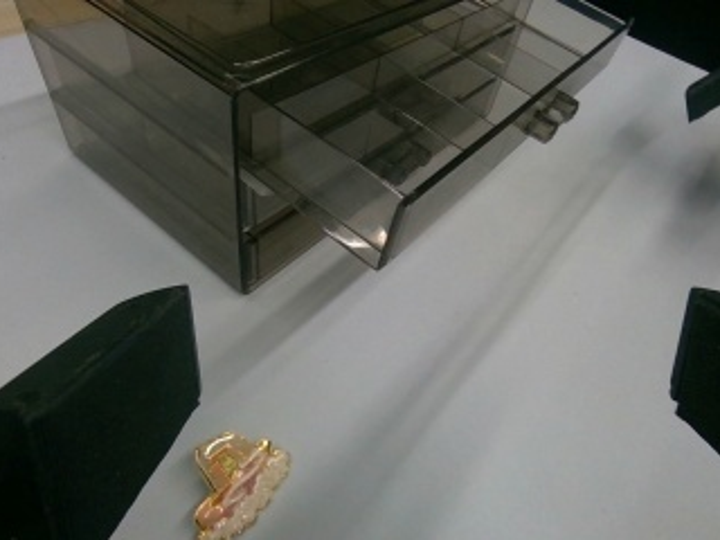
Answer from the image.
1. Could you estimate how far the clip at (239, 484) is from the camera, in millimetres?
174mm
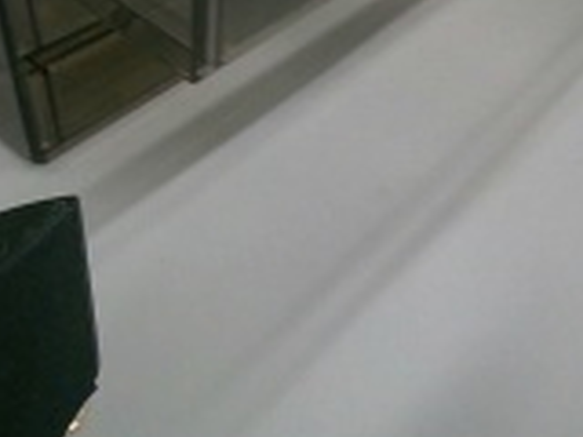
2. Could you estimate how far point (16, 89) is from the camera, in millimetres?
221mm
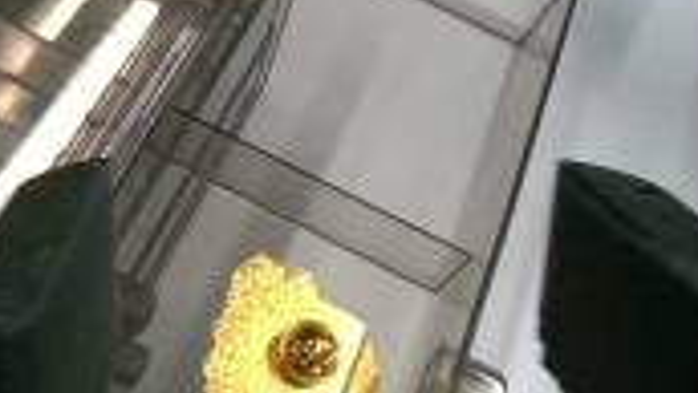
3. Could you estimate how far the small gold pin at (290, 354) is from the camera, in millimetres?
157mm
